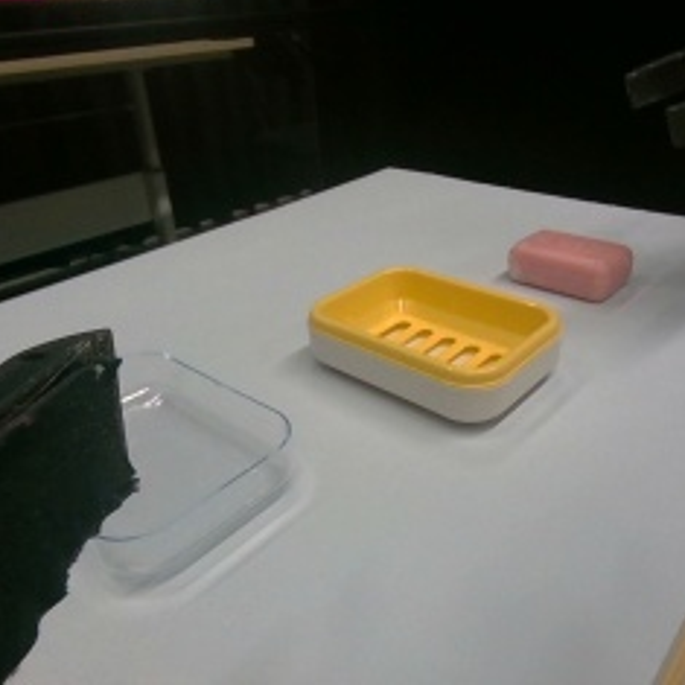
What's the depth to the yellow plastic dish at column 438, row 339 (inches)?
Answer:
About 15.2 inches.
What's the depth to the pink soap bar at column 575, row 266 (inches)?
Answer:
About 17.2 inches.
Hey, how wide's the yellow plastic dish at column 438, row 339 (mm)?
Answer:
Something like 136 millimetres.
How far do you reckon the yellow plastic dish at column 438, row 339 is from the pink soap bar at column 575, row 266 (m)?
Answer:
That's roughly 0.124 metres.
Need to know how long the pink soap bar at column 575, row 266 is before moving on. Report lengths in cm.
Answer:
Maybe 8.3 centimetres.
